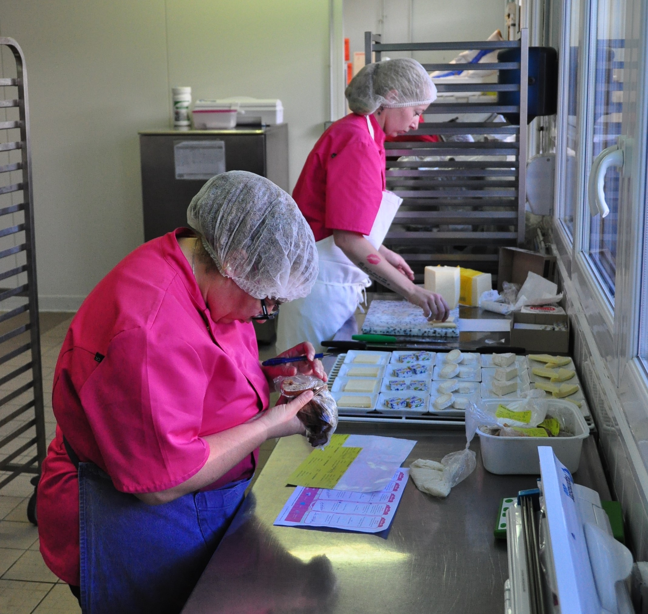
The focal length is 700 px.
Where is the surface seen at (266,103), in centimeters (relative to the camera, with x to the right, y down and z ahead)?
(-41, -147, 505)

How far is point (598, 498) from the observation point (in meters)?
1.24

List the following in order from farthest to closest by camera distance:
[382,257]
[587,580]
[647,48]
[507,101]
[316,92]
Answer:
[316,92], [507,101], [382,257], [647,48], [587,580]

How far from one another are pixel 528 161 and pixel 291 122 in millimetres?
2513

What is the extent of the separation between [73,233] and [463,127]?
3.73 m

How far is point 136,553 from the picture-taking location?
1.39m

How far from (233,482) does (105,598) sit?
34 centimetres

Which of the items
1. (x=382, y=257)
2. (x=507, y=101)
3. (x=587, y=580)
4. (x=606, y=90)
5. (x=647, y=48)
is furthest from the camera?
(x=507, y=101)

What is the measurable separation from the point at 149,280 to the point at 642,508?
96 centimetres

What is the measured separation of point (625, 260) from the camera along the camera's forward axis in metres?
1.38

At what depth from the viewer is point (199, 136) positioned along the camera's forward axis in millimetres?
4949

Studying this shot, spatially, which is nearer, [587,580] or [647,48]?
[587,580]

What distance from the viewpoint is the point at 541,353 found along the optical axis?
90.0 inches

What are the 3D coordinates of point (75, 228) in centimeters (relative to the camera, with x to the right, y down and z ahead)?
(-206, -65, 580)

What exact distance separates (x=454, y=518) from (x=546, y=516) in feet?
1.91

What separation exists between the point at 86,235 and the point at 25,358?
124cm

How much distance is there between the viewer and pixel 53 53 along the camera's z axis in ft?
18.0

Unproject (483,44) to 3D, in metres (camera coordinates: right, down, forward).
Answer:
(0.73, -1.19, 3.18)

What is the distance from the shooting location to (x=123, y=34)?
5.39 metres

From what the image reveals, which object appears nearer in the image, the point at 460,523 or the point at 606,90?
the point at 460,523

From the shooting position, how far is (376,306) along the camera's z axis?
2.86 meters

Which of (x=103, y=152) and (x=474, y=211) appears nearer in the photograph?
(x=474, y=211)

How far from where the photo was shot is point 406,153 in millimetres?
3367
